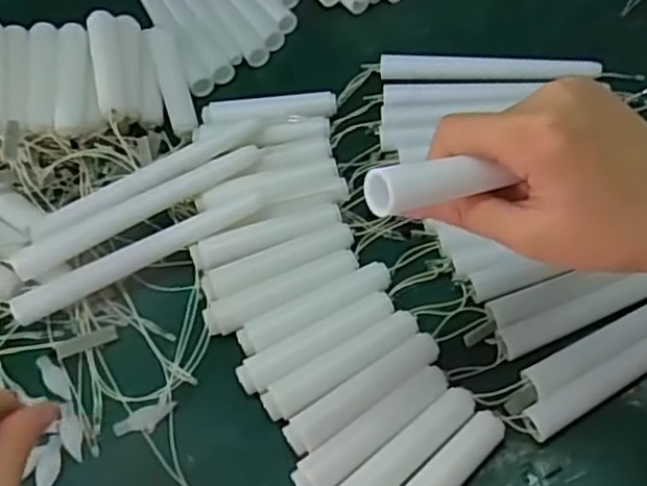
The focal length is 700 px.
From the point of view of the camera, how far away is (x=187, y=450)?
37.0 cm

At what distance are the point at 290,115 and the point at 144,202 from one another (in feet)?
0.35

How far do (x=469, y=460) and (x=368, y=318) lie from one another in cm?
8.9

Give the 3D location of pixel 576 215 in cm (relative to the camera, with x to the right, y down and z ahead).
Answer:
(9.1, -1.0, 24.4)

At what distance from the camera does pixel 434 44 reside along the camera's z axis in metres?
0.51

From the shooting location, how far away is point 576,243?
25.3 centimetres

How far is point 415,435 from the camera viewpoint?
34.1 centimetres

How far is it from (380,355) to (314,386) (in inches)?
1.46

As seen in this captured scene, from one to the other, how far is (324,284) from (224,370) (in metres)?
0.07

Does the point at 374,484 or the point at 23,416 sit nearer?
the point at 23,416

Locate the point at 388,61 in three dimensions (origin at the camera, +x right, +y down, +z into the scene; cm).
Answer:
(4.5, -12.4, 47.0)

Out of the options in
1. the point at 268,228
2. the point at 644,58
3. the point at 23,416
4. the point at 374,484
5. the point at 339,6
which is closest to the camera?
the point at 23,416

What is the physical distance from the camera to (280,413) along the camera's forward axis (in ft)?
1.17

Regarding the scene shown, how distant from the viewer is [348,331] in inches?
14.61

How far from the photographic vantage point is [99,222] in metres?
0.42

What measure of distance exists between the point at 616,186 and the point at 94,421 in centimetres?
29.1

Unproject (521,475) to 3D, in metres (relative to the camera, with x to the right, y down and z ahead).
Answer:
(0.096, 0.112, 0.333)

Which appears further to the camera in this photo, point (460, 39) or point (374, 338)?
point (460, 39)

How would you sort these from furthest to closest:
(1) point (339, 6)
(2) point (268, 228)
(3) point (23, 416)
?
(1) point (339, 6) → (2) point (268, 228) → (3) point (23, 416)

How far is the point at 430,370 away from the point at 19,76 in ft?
1.07

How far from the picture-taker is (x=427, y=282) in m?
0.39

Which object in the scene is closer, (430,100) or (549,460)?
(549,460)

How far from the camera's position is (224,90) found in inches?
19.80
